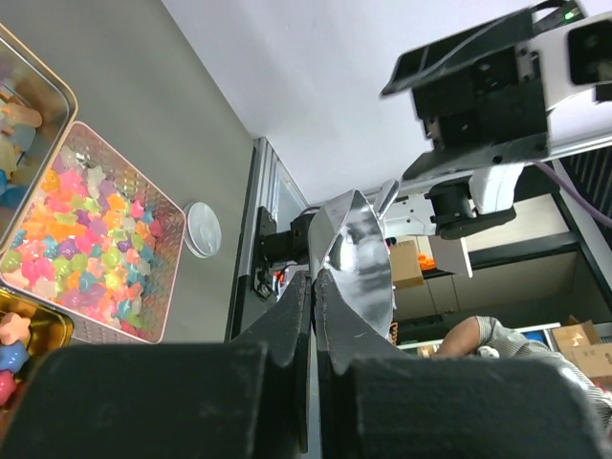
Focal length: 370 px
* **farther target (pixel (331,110), pixel (409,43)):** pixel (331,110)
* **distance from camera to pixel (175,76) (cm):** 61
* **more distant: pixel (59,48) or pixel (456,182):** pixel (456,182)
* **pixel (41,194) vs pixel (411,48) farther:** pixel (411,48)
